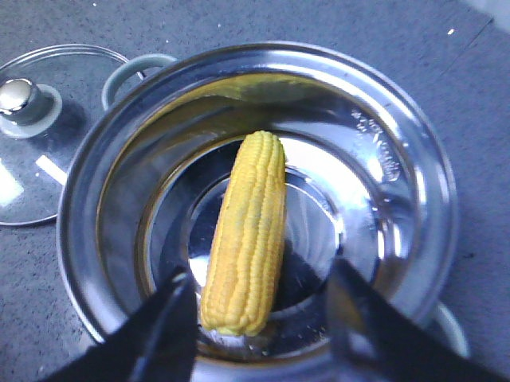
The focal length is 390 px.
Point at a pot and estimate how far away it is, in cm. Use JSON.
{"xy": [372, 200], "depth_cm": 27.7}
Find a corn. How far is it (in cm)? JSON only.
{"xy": [247, 251], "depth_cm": 25.3}
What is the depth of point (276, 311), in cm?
27.8
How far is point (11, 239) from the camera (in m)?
0.379
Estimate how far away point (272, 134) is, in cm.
31.8
